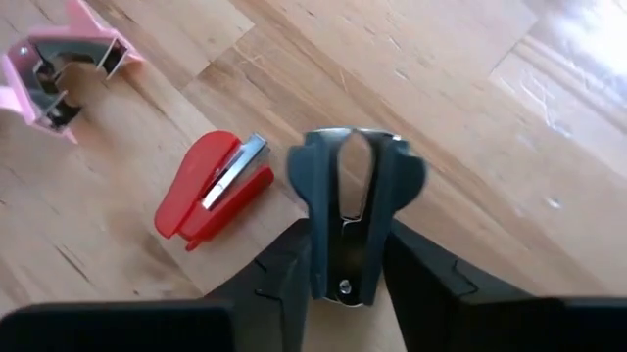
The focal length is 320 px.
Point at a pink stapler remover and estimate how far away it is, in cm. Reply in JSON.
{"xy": [81, 42], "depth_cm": 11.5}
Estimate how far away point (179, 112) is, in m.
0.12
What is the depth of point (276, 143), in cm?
11.5
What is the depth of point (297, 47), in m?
0.12
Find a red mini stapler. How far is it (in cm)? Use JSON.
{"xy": [225, 175], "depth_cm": 9.9}
